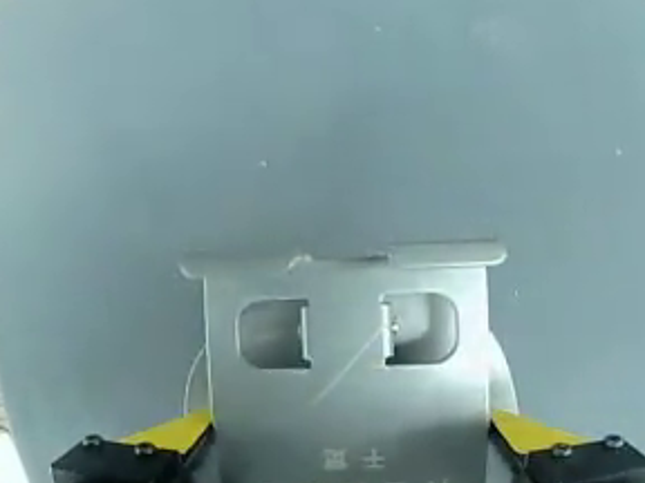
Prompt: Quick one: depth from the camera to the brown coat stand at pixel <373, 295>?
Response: I'd need a view that shows the brown coat stand, and this one doesn't.

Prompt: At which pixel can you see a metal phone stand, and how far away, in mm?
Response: <350, 365>, 100 millimetres

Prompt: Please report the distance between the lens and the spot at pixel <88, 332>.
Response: The spot at pixel <88, 332> is at a depth of 238 millimetres.

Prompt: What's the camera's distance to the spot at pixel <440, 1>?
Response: The camera sees the spot at pixel <440, 1> at a depth of 211 millimetres.

